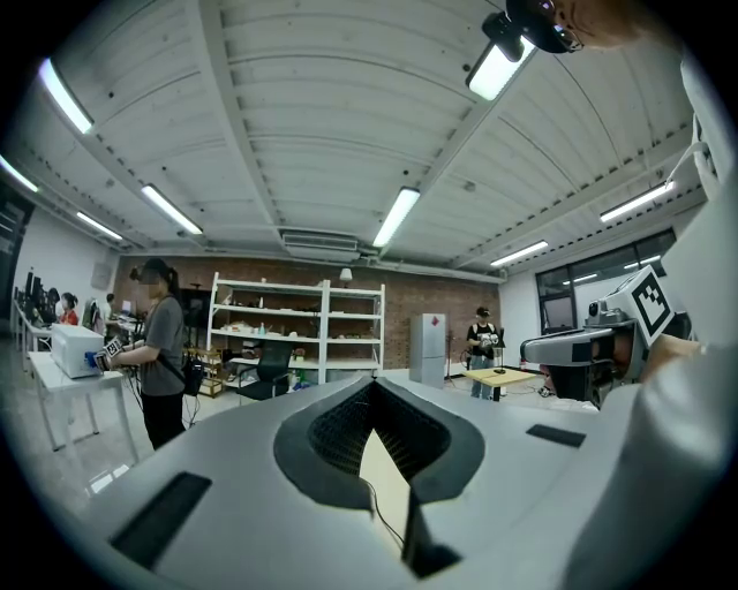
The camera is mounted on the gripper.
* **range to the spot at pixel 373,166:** 1.56 m.
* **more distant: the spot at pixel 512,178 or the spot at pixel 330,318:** The spot at pixel 330,318.
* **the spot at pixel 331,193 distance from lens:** 1.95 m.
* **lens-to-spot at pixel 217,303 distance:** 2.59 m.
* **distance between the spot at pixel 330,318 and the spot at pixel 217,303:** 2.19 m.
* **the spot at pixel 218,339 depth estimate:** 2.53 m.
